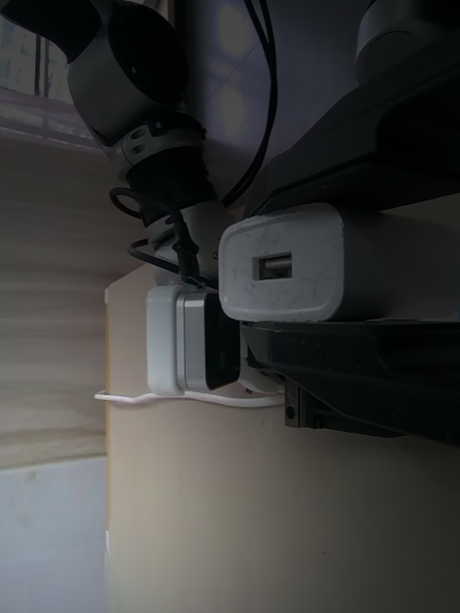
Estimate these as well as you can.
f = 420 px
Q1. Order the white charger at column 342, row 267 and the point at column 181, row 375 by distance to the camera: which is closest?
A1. white charger at column 342, row 267

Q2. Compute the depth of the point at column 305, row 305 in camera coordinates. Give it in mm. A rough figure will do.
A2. 78

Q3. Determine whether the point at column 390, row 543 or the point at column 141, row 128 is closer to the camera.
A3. point at column 390, row 543

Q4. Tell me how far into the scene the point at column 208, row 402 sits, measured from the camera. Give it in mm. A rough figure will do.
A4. 380

